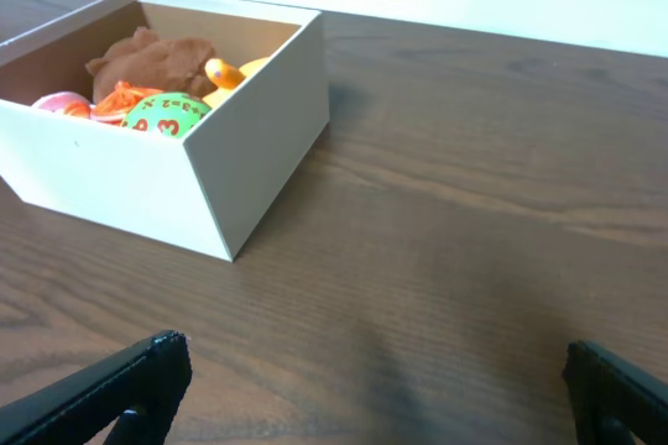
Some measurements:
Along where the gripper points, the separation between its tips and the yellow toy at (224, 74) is 22.9 cm.
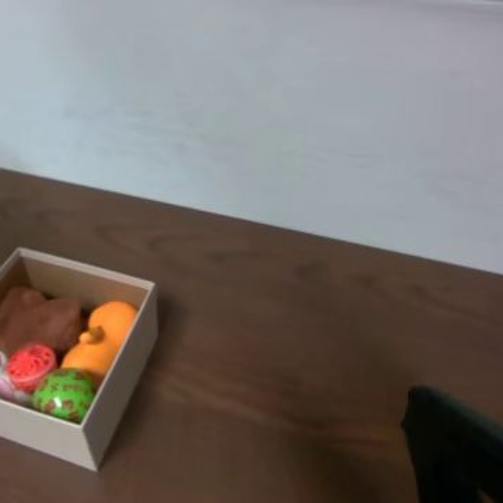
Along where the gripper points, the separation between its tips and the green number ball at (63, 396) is 26.2 cm.
